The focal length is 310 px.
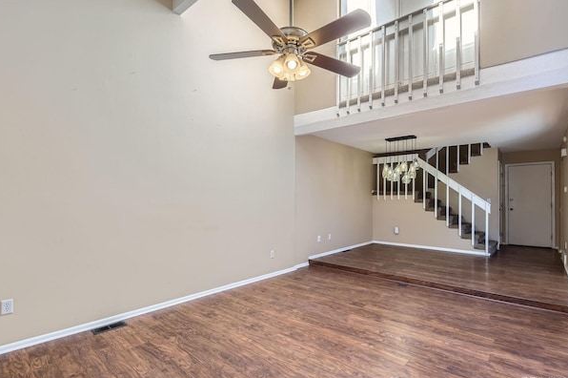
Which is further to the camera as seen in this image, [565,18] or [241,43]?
[241,43]

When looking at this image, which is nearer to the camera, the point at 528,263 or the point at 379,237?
the point at 528,263

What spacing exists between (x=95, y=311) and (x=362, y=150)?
19.9ft

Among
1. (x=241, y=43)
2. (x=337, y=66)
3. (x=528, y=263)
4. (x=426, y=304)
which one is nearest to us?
(x=337, y=66)

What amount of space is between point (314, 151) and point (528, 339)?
13.2 feet

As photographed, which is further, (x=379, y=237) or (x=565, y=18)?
(x=379, y=237)

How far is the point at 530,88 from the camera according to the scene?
3.22 m

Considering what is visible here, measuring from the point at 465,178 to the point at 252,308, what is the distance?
5929 millimetres

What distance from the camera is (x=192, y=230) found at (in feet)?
13.0

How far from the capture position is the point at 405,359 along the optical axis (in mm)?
2522

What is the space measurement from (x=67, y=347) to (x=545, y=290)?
5.38 m

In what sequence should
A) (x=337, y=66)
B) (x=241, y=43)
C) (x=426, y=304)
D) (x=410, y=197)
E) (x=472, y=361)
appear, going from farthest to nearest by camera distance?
(x=410, y=197) > (x=241, y=43) > (x=426, y=304) > (x=337, y=66) > (x=472, y=361)

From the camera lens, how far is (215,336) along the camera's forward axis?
9.60ft

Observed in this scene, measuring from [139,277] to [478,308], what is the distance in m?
3.91

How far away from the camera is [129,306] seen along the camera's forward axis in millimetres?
3381

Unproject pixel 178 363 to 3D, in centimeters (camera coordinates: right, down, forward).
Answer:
(-85, 139, 247)

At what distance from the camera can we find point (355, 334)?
2958 millimetres

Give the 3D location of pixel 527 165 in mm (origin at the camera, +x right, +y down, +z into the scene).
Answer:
(5818, -560, 7510)

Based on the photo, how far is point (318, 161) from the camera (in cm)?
600

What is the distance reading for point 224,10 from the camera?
14.4ft

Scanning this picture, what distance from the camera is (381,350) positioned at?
265 centimetres

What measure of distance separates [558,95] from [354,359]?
3650 millimetres

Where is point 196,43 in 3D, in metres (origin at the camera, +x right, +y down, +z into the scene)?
(-1.16, -1.93, 4.06)
